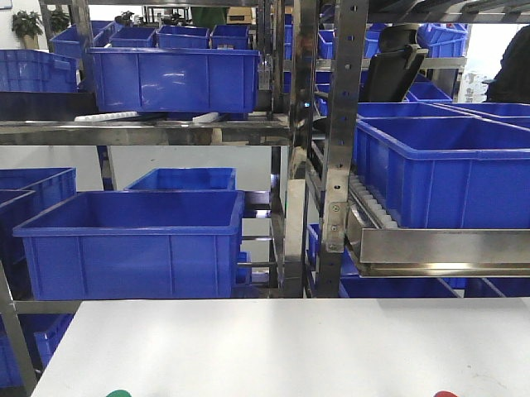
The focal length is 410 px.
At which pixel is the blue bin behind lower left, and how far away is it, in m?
(180, 178), 1.615 m
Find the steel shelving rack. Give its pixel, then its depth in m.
(372, 251), 0.770 m
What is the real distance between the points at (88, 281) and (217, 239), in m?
0.311
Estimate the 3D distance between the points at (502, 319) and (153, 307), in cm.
68.5
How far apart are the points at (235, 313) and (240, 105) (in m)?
0.612
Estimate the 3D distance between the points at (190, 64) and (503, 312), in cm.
96.8
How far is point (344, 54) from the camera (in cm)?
75.0
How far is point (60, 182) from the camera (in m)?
1.483
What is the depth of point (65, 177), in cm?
153.6
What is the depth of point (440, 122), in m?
1.167
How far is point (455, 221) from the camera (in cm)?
77.3
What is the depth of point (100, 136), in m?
0.782
